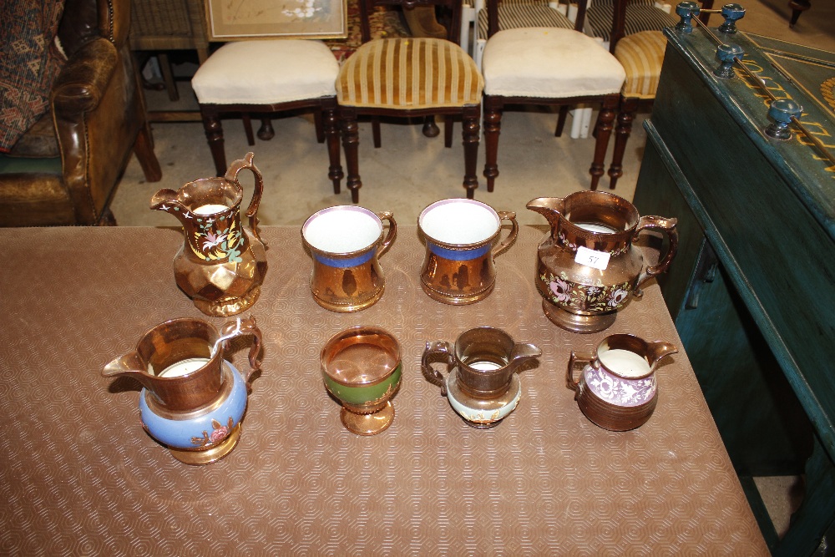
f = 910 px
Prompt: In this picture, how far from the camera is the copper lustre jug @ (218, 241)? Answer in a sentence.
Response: The camera sees the copper lustre jug @ (218, 241) at a depth of 1.069 m.

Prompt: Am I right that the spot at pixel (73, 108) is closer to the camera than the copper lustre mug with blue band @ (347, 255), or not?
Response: no

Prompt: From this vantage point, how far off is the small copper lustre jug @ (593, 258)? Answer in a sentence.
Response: The z-distance from the camera to the small copper lustre jug @ (593, 258) is 1.048 m.

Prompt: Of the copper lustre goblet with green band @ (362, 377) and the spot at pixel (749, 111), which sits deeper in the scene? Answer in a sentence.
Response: Looking at the copper lustre goblet with green band @ (362, 377) and the spot at pixel (749, 111), the one further back is the spot at pixel (749, 111).

